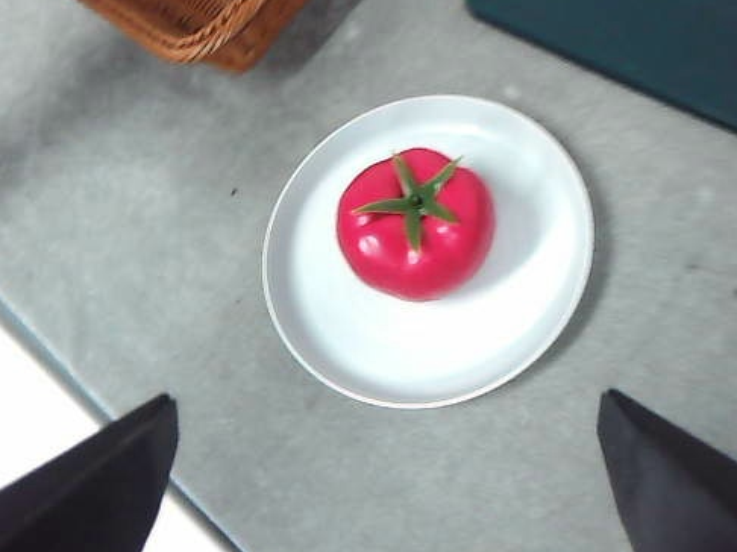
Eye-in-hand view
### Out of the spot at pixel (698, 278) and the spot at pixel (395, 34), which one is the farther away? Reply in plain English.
The spot at pixel (395, 34) is farther.

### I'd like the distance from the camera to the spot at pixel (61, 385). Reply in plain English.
The spot at pixel (61, 385) sits about 17.4 inches away.

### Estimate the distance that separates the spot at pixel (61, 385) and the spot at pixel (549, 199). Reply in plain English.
My estimate is 12.6 inches.

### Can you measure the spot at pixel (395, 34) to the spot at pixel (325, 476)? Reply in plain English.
roughly 11.2 inches

